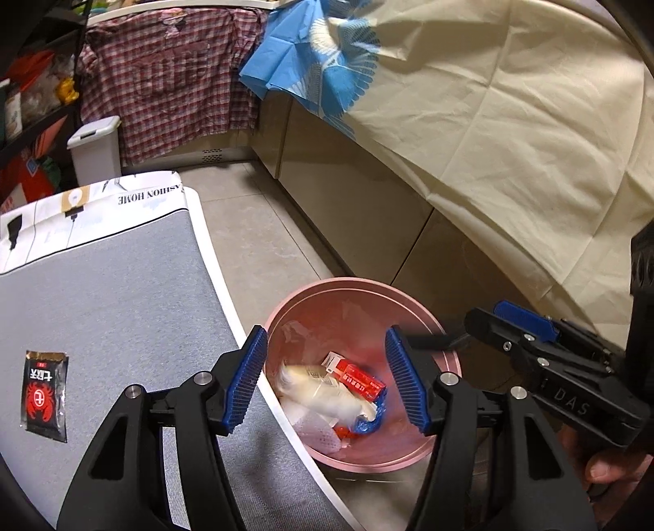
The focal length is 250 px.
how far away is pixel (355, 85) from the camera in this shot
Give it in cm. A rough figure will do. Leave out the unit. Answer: 36
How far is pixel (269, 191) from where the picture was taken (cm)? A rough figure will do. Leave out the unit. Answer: 99
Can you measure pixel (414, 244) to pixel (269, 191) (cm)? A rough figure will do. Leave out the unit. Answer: 73
